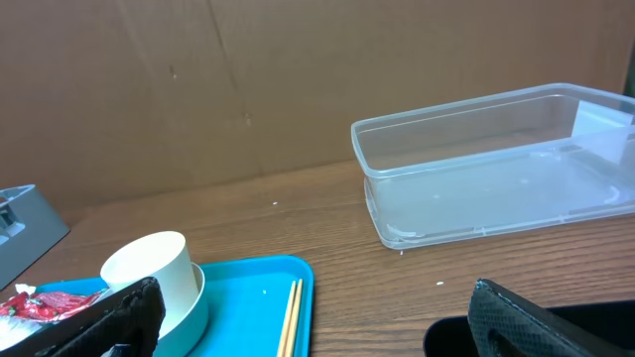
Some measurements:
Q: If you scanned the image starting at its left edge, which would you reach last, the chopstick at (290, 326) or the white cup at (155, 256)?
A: the chopstick
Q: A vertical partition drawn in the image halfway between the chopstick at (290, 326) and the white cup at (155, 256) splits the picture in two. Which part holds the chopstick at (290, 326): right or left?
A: right
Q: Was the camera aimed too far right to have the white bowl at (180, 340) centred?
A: yes
